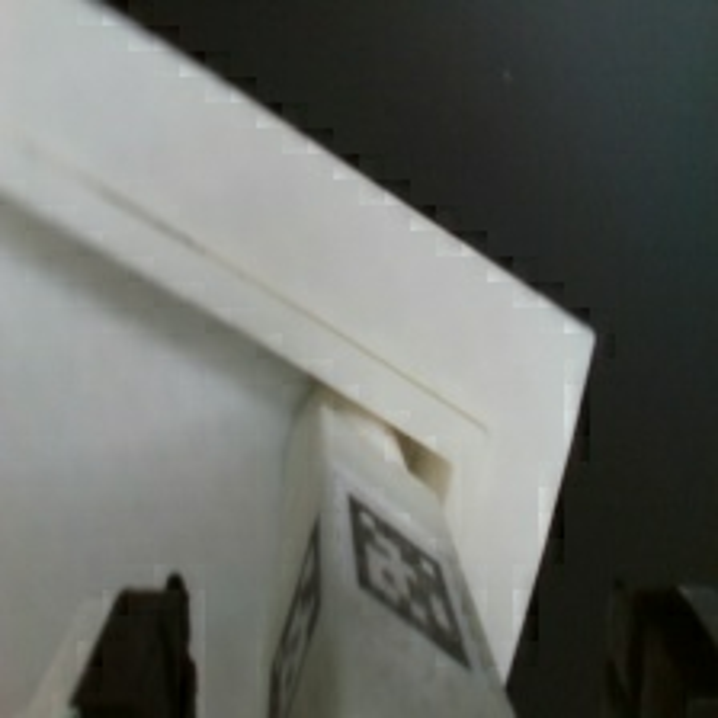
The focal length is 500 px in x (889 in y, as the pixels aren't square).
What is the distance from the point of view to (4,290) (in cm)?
12.8

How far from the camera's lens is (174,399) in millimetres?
135

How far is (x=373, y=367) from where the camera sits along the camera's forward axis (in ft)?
0.374

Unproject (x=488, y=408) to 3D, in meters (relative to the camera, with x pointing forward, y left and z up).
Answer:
(0.119, -0.029, -0.007)

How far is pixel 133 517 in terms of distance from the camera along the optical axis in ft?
0.453

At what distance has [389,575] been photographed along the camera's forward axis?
0.274ft

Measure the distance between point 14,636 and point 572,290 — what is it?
0.166 metres

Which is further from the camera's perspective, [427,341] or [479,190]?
[479,190]

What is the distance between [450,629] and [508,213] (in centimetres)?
8.1

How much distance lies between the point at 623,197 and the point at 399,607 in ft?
0.354

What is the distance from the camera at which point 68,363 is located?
13.1cm

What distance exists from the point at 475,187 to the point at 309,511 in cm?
7.4

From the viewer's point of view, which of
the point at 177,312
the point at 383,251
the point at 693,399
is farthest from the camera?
the point at 693,399

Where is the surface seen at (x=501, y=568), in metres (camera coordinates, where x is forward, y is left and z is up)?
(0.124, -0.034, -0.030)

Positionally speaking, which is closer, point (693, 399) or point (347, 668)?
point (347, 668)

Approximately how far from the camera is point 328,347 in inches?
4.42

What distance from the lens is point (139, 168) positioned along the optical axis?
0.103 m

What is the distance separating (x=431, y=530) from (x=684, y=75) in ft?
0.354

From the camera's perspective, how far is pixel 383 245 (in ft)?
0.363

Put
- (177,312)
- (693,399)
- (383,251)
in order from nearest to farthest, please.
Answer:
(383,251)
(177,312)
(693,399)

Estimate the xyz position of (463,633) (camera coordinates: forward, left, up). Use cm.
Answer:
(8.5, -1.7, -2.6)

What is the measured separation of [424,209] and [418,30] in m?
0.026

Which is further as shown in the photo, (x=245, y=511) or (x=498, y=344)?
(x=245, y=511)
